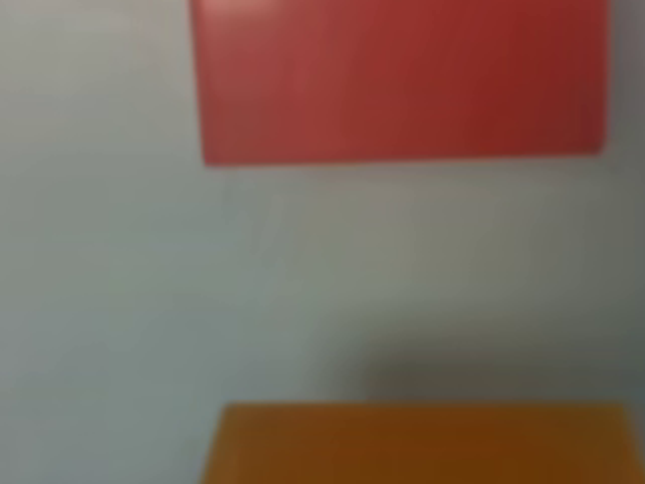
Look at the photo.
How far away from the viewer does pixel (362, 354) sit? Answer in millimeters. Close to 174 mm.
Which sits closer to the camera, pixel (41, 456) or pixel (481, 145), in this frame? Pixel (481, 145) is nearer.
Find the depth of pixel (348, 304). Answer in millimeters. Estimated at 173 mm.
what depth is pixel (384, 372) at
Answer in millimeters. The depth is 175 mm.
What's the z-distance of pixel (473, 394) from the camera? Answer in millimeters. It's about 175 mm away.
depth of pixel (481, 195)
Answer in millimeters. Maybe 169 mm.
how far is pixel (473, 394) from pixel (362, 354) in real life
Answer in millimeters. The distance is about 17 mm.
